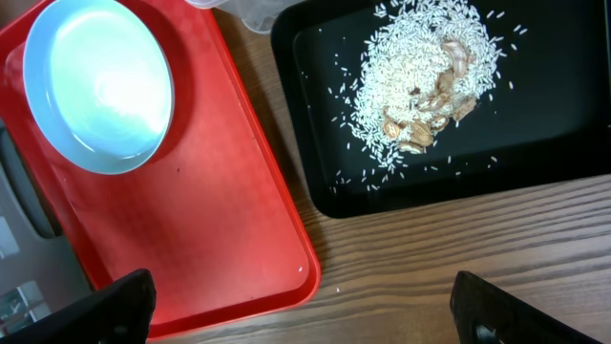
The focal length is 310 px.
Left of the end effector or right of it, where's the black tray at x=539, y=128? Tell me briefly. My answer: right.
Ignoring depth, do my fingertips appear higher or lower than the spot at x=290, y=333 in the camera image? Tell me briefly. The fingertips are higher in the camera image.
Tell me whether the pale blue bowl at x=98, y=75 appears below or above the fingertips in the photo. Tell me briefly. In the photo, the pale blue bowl at x=98, y=75 is above the fingertips.
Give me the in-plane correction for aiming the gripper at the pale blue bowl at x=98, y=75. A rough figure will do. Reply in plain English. Needs 227 mm to the left and 27 mm up to point at the pale blue bowl at x=98, y=75.
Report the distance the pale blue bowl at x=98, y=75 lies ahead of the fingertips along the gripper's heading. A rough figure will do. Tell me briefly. About 279 mm.
